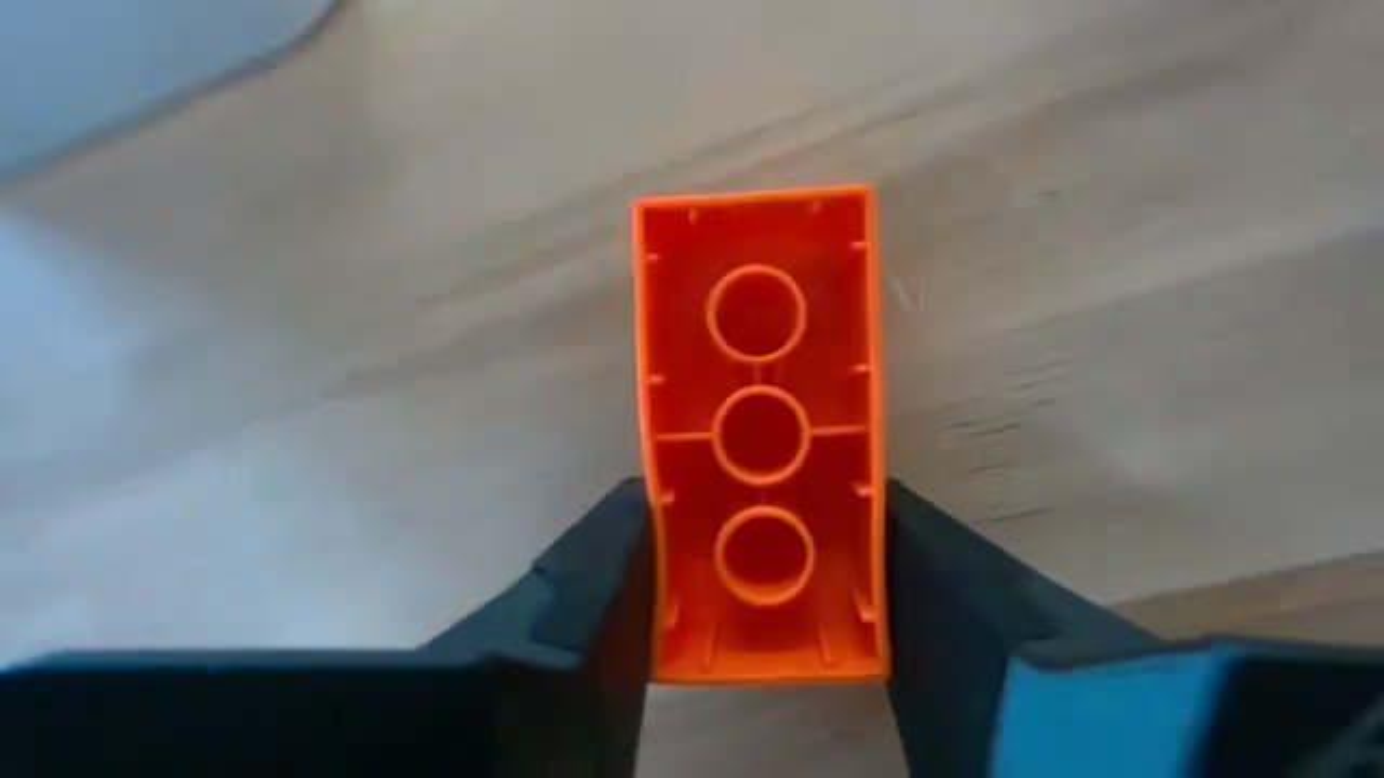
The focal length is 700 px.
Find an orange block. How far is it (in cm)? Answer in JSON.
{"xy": [757, 262], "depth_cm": 9.8}
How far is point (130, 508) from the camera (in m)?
0.139
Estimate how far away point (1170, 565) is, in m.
0.098
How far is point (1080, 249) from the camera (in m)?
0.102
